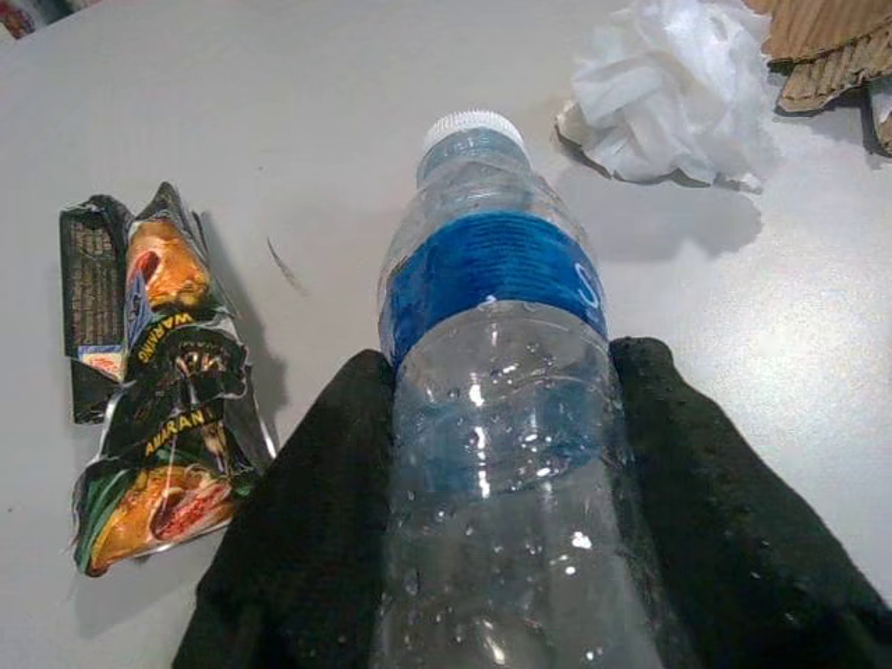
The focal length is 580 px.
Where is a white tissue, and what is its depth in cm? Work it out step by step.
Pixel: (671, 82)
Endpoints: (574, 94), (768, 94)
Size in pixels = 768 - 574 = 194 px
Physical size ≈ 5.6 cm
Distance from the camera = focal length × physical size / size in pixels = 580 × 5.6 / 194 = 16.7 cm
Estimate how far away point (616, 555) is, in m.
0.067
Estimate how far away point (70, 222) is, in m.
0.198
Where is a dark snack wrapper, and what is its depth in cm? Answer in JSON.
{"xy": [187, 449], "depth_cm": 13.5}
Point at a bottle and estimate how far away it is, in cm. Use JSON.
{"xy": [519, 556], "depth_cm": 6.6}
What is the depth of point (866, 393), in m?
0.128
